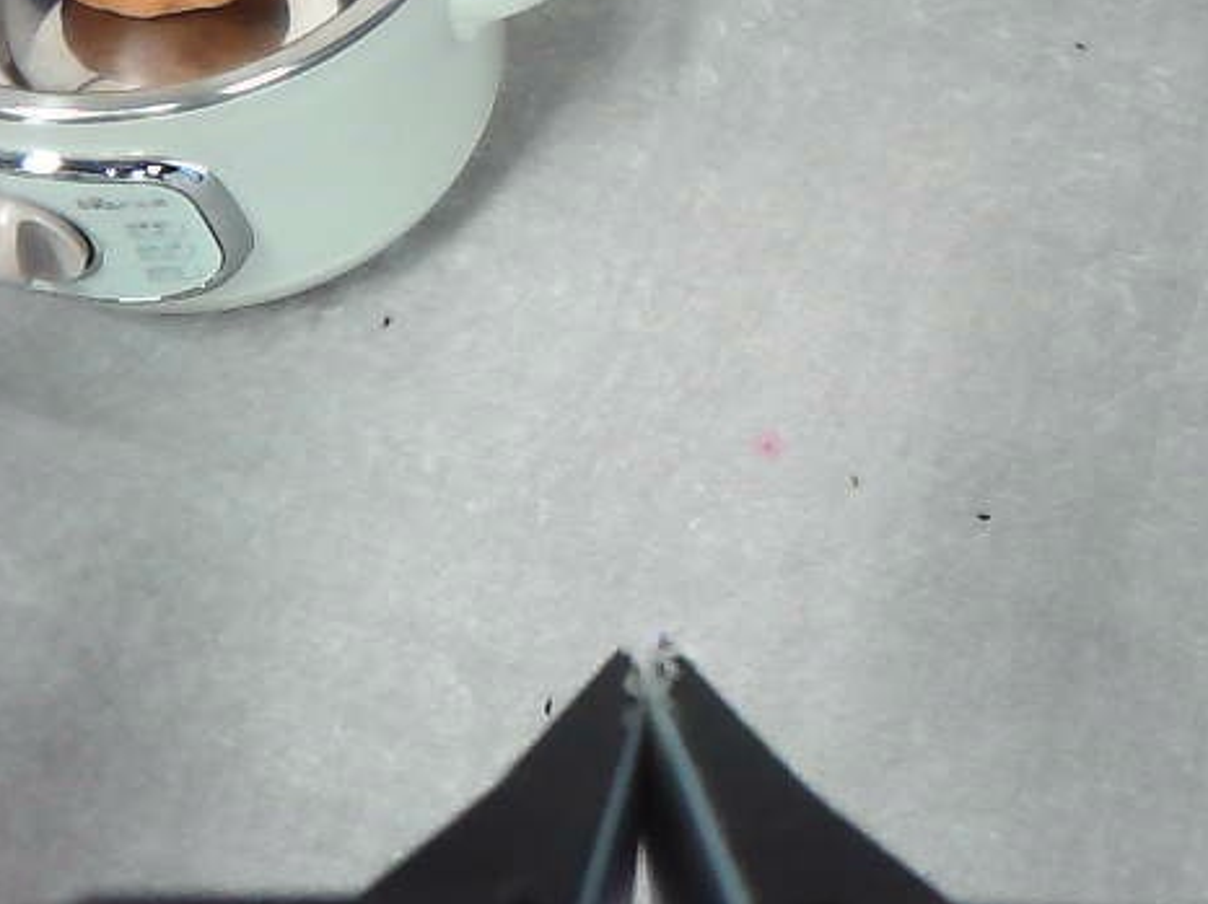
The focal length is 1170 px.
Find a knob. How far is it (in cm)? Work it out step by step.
Position in the image: (24, 242)
Edges: (7, 277), (36, 205)
Apparent size = √((36 - 7)² + (277 - 205)²) = 78 px
True size ≈ 2.5 cm
Depth = focal length × true size / apparent size = 1170 × 2.5 / 78 = 37.5 cm
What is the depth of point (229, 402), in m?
0.448
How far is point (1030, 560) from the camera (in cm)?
46.3
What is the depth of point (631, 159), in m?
0.510
